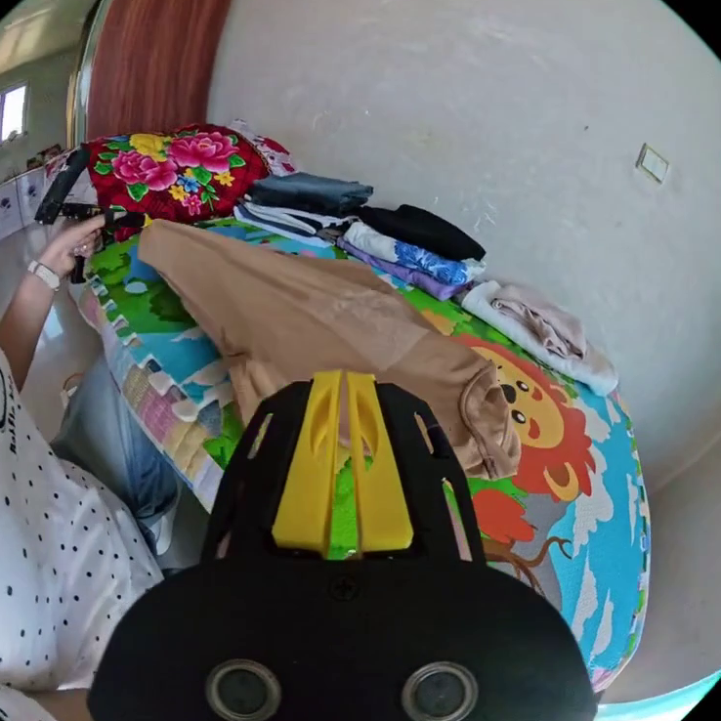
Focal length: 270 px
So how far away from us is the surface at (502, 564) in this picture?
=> Approximately 245 mm
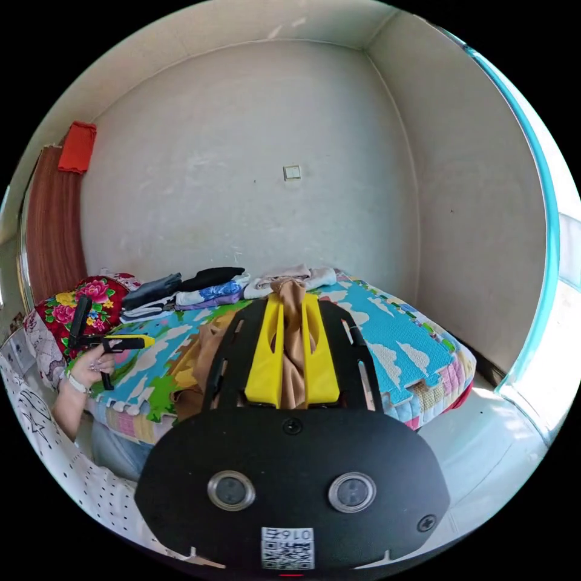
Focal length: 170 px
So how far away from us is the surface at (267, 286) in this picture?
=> Approximately 898 mm
